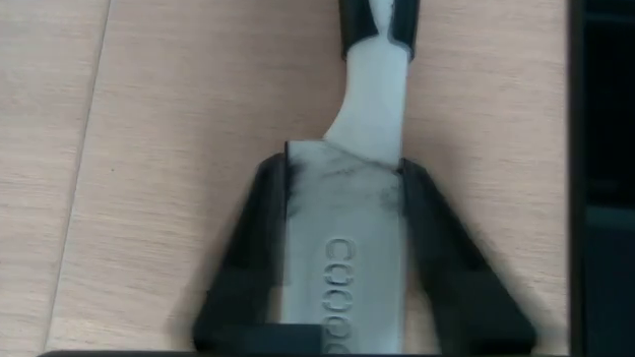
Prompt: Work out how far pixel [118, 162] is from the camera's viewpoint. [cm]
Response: Estimated at 13.5 cm.

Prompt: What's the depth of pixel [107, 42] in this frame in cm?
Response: 14.4 cm or so.

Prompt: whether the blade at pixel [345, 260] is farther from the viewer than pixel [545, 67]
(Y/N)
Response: N

